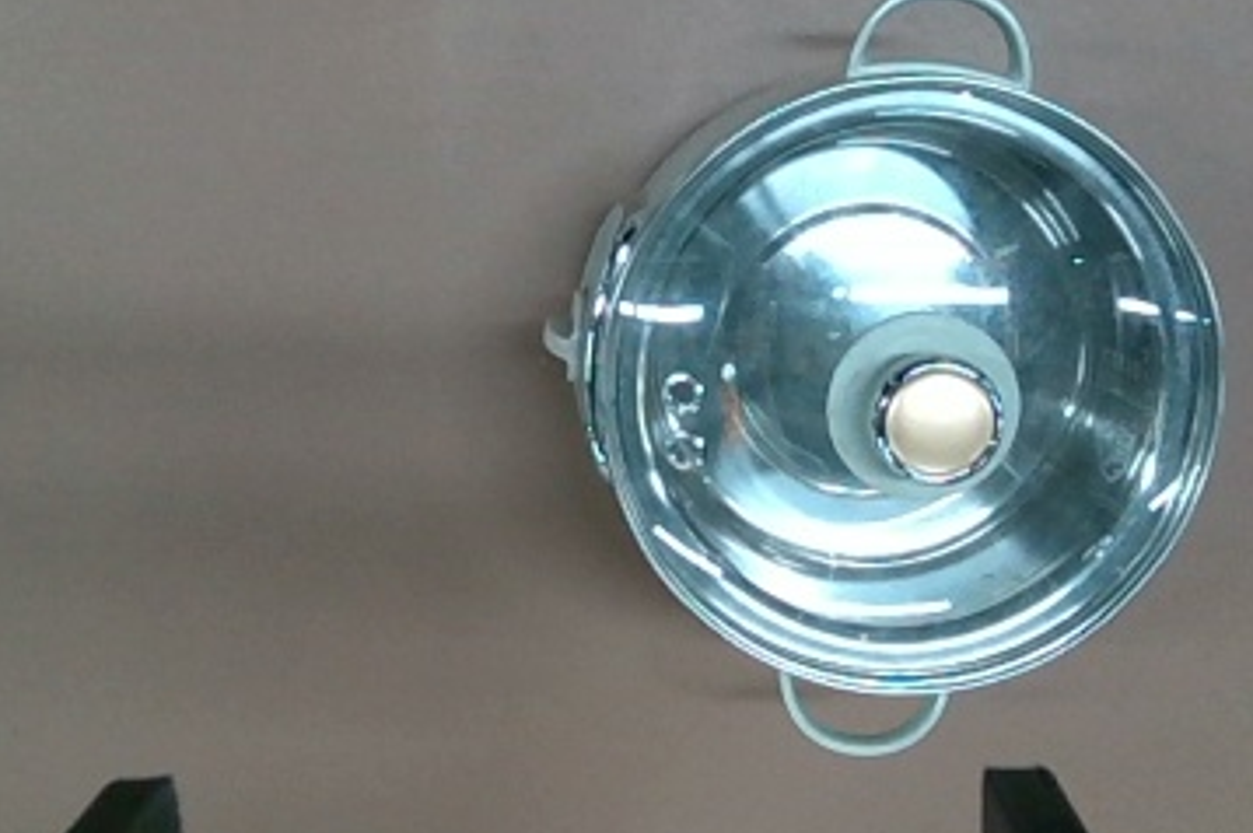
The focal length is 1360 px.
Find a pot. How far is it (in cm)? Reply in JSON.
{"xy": [887, 348], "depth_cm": 48.6}
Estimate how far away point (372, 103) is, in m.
0.633
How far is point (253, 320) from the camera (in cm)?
64.4
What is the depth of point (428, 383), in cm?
64.9
